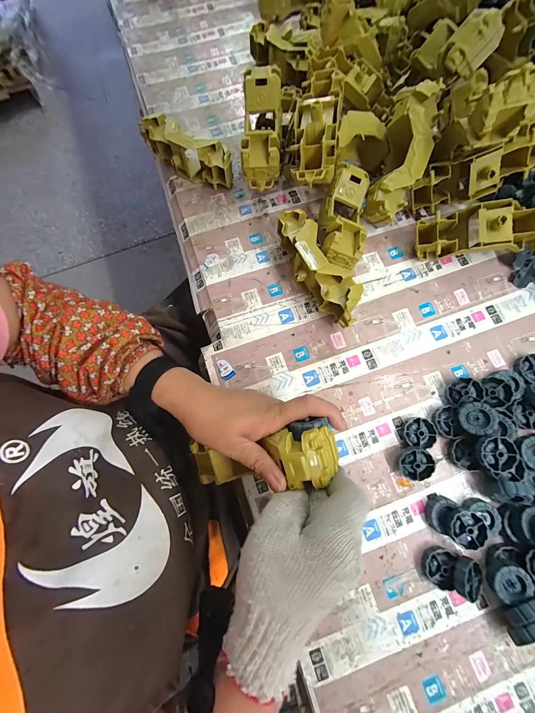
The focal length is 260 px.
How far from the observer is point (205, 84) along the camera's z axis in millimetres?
540

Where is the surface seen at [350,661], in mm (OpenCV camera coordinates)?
(89, 325, 281)

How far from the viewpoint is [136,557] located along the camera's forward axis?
21.4 cm

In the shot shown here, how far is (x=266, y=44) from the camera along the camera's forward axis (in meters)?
0.491

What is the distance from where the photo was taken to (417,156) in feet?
1.147

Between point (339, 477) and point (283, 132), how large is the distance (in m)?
0.507

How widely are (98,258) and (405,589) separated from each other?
158.7 centimetres

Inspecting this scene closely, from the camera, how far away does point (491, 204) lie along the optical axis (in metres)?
0.332

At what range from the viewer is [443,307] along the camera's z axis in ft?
1.228

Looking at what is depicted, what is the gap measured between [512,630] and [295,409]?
0.320 metres

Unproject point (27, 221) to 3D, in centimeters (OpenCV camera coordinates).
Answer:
(-127.5, -71.9, 139.9)

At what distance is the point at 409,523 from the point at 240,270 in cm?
40.1

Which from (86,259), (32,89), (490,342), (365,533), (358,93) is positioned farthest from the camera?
(32,89)

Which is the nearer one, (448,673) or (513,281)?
(448,673)

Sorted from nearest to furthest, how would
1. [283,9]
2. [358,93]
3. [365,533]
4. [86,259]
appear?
[365,533]
[358,93]
[283,9]
[86,259]

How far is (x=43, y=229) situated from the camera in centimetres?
133.8

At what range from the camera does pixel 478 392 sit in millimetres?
328

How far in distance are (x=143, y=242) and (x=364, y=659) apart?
1546 millimetres

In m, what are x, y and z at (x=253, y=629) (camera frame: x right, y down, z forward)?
(-0.010, 0.183, 0.176)

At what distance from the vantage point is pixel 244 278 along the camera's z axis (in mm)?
396

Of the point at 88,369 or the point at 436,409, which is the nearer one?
the point at 88,369

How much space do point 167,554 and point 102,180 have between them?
1883 millimetres

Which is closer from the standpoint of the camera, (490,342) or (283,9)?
(490,342)
